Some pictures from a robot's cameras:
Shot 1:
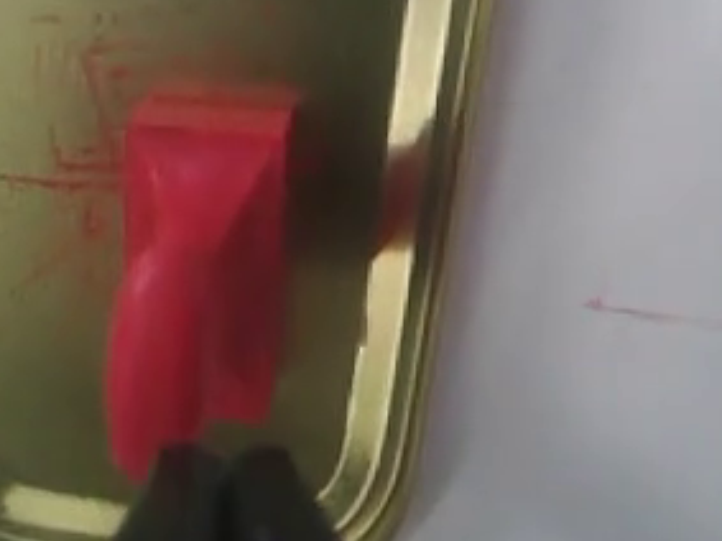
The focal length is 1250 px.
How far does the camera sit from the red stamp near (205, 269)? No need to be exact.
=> Approximately 6 inches.
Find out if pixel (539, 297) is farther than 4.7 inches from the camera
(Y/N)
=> Y.
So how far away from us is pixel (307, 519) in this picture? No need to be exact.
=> Approximately 4 inches.
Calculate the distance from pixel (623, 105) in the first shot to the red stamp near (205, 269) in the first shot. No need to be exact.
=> Approximately 3 inches.
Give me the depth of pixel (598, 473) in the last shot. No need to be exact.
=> Approximately 8 inches.
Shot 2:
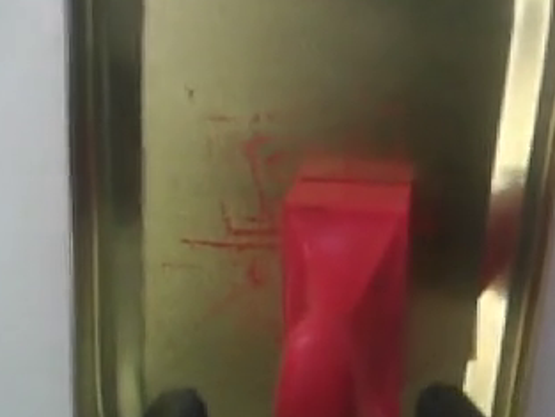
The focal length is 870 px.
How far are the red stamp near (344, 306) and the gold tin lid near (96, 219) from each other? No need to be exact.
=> Approximately 3 inches.
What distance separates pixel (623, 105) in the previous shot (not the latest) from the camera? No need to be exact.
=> Approximately 7 inches.
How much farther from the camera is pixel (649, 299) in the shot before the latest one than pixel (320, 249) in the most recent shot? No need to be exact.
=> 2 inches.
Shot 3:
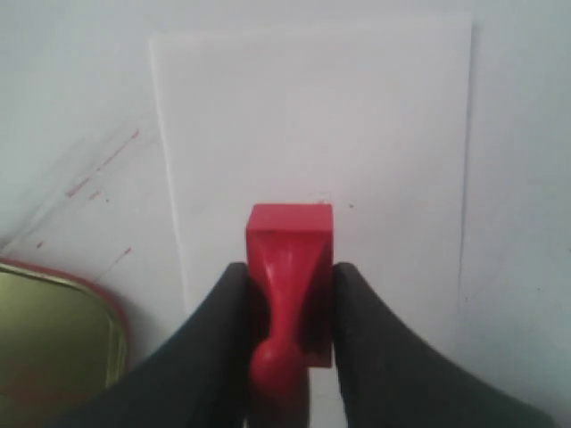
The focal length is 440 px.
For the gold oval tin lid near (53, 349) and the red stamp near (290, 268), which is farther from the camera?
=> The gold oval tin lid.
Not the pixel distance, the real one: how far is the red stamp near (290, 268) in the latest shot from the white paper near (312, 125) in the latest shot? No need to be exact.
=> Approximately 3 inches.
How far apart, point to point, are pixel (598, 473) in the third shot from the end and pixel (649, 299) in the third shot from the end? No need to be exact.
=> Approximately 1 inch.
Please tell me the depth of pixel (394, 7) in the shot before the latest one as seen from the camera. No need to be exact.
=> Approximately 6 inches.
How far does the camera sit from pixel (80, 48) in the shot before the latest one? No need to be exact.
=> Approximately 7 inches.
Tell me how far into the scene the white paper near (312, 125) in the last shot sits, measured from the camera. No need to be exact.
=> Approximately 6 inches.
